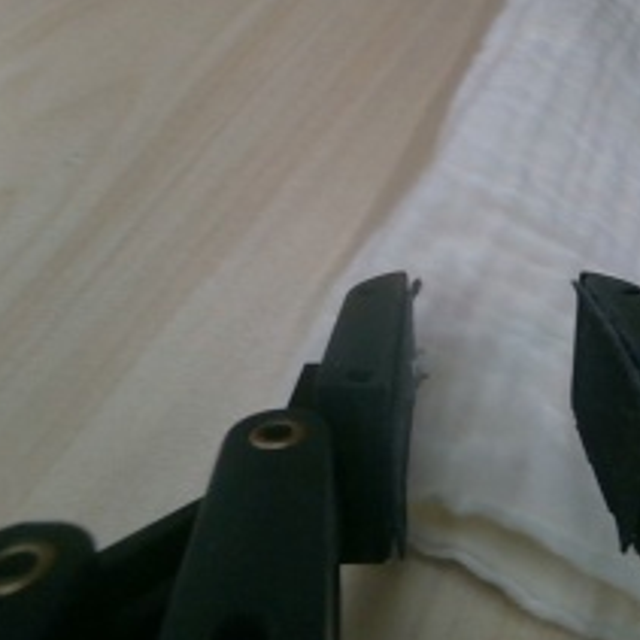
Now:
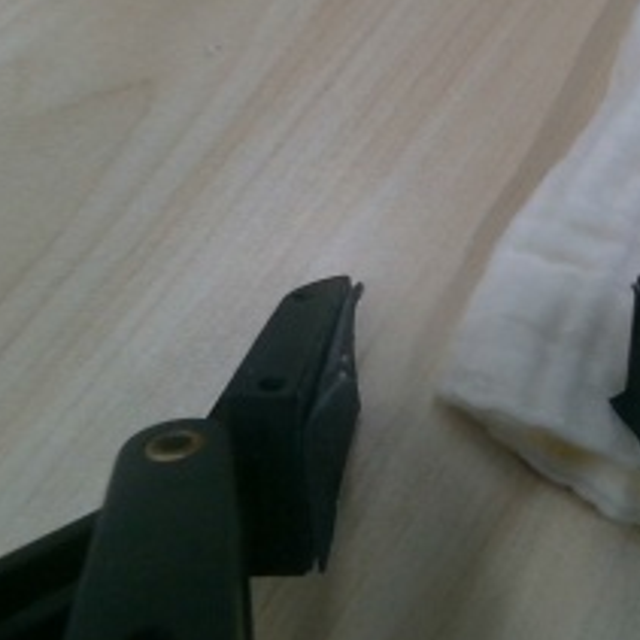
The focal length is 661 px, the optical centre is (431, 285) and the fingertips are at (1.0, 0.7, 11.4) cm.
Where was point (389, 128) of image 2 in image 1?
[230, 216]
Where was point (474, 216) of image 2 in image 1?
[304, 287]
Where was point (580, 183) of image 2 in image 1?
[388, 249]
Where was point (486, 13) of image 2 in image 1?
[328, 108]
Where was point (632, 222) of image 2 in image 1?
[438, 281]
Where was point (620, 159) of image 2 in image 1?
[424, 224]
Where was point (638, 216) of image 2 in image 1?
[443, 275]
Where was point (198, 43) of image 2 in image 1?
[59, 155]
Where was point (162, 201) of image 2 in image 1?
[15, 295]
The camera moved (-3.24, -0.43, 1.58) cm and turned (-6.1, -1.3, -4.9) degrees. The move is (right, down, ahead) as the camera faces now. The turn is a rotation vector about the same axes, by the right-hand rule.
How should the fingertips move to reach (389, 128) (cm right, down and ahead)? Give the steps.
In image 1: (230, 216)
Lens distortion: small
Corrected for the turn = (230, 216) rotated by (6.1, 1.3, 4.9) degrees = (252, 128)
Parallax in x = 252 − 389 = -137 px
Pixels from centre = 252 − 431 = -179 px
Depth = (focal length × move right − pixels from centre × move ahead) ÷ parallax = (661 × (-3.24) − (-179) × 1.58) ÷ (-137) = (-2141.64 − (-282.82)) ÷ (-137) = -1858.82 ÷ (-137) = 13.6 cm
Right of the camera = (x − centre x) × depth ÷ focal length = (389 − 431) × 13.6 ÷ 661 = -0.9 cm
Down from the camera = (y − centre y) × depth ÷ focal length = (128 − 285) × 13.6 ÷ 661 = -3.2 cm
Offset = (right, down, depth) − fingertips = (-0.9, -3.2, 13.6) − (1.0, 0.7, 11.4) = (-1.9, -3.9, 2.2) cm
Is that point where the fingertips would close? no
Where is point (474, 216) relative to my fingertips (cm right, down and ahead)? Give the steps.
In image 1: (304, 287)
Lens distortion: small
Corrected for the turn = (304, 287) rotated by (6.1, 1.3, 4.9) degrees = (322, 206)
Parallax in x = 322 − 474 = -152 px
Pixels from centre = 322 − 431 = -109 px
Depth = (focal length × move right − pixels from centre × move ahead) ÷ parallax = (661 × (-3.24) − (-109) × 1.58) ÷ (-152) = (-2141.64 − (-172.22)) ÷ (-152) = -1969.42 ÷ (-152) = 13.0 cm
Right of the camera = (x − centre x) × depth ÷ focal length = (474 − 431) × 13.0 ÷ 661 = 0.8 cm
Down from the camera = (y − centre y) × depth ÷ focal length = (216 − 285) × 13.0 ÷ 661 = -1.4 cm
Offset = (right, down, depth) − fingertips = (0.8, -1.4, 13.0) − (1.0, 0.7, 11.4) = (-0.2, -2.1, 1.6) cm
Is that point where the fingertips would close? no
